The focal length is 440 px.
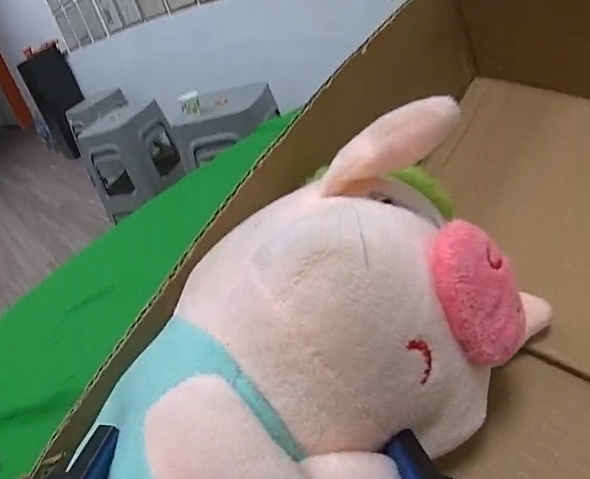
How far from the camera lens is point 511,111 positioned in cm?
23.6

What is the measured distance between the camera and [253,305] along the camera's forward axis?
0.317 ft

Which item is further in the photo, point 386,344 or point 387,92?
point 387,92

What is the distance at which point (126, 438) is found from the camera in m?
0.087

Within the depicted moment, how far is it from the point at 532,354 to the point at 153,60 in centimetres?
210.7

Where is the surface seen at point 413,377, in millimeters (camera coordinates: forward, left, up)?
(99, -29, -32)

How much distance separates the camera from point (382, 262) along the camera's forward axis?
10.0cm

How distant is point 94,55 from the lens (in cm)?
228.6

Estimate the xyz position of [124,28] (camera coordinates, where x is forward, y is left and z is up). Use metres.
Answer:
(1.894, 0.793, 1.078)

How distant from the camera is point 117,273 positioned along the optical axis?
38.3 cm

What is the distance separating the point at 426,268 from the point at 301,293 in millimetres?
33

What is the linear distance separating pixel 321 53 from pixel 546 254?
1261 mm

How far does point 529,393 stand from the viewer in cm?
14.1

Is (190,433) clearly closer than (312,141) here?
Yes

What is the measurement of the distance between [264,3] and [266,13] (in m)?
0.037

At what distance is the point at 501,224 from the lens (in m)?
0.192

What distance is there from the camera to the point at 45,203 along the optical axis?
2400 mm

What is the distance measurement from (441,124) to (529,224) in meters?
0.099

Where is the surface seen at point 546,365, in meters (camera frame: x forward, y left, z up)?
(0.147, -0.099, -0.044)

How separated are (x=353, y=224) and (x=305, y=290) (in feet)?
0.066

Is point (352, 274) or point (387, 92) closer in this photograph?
point (352, 274)

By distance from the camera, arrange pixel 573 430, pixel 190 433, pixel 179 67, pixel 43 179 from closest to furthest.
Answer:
pixel 190 433 → pixel 573 430 → pixel 179 67 → pixel 43 179

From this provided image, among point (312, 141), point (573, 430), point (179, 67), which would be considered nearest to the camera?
point (573, 430)
